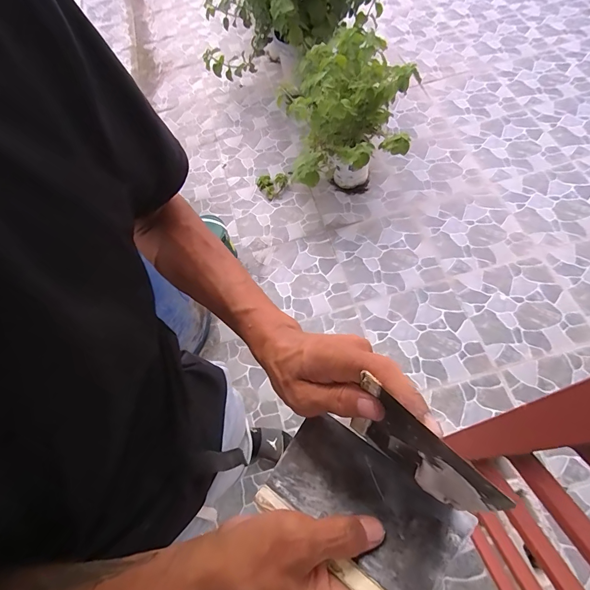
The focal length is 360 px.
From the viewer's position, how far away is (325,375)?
24.6cm

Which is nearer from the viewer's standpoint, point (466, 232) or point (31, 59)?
point (31, 59)

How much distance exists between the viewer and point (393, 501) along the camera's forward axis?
10.47 inches

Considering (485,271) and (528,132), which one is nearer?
(485,271)

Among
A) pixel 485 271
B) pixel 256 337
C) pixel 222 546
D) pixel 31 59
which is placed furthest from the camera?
pixel 485 271

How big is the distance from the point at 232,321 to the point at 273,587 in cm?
19.7

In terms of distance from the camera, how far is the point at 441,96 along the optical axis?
1.808 meters

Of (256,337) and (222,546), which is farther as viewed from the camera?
(256,337)

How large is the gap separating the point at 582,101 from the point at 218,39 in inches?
76.75

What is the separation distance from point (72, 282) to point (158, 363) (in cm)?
13.7

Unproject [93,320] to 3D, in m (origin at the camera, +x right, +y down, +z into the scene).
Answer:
(-0.132, 0.017, 0.238)

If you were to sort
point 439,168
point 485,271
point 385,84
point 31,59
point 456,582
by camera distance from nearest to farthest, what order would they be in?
point 31,59 < point 456,582 < point 385,84 < point 485,271 < point 439,168

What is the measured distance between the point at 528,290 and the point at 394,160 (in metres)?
0.794

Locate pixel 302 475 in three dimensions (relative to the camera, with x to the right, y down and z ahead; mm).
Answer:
(6, 138, 276)

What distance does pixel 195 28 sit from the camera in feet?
6.985

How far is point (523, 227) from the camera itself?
4.937ft

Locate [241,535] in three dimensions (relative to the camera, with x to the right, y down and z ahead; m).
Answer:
(-0.034, 0.151, 0.227)

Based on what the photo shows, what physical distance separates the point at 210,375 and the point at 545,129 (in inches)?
78.30

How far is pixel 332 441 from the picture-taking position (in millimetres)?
294

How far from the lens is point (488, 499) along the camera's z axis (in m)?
0.182

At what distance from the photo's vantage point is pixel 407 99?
1828 mm

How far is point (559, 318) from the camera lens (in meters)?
1.330

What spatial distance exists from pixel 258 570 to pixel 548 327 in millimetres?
1455
